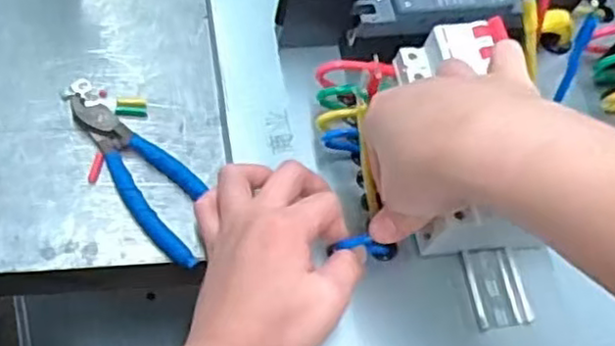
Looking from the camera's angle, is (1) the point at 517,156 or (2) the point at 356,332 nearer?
(1) the point at 517,156

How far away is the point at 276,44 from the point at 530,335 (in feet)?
0.921

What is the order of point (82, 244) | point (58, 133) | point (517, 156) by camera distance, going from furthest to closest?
point (58, 133) → point (82, 244) → point (517, 156)

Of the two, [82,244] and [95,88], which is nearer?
[82,244]

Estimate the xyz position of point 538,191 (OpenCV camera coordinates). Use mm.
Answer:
(89, 8, 293)

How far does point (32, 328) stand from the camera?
0.780m

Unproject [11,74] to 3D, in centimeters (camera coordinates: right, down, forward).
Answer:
(-23.8, -8.0, 51.6)

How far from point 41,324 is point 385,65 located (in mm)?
530

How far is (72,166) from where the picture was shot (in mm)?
482

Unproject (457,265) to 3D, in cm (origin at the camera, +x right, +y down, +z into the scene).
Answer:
(9.8, 6.3, 48.5)

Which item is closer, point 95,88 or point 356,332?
point 356,332

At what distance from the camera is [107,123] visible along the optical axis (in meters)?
0.492

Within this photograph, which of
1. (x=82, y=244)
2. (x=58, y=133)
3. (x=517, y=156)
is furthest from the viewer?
(x=58, y=133)

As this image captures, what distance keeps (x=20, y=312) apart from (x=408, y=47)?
0.576 m

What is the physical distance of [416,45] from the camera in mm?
520

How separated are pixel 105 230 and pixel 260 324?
14.6 centimetres

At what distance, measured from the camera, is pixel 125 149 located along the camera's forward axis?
0.491 metres

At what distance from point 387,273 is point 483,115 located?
0.193 meters

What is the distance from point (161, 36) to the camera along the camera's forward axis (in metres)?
0.560

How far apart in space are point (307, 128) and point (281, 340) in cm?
18.6

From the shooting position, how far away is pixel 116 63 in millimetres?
537

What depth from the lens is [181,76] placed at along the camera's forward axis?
543 millimetres

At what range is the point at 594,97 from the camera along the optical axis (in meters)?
0.581
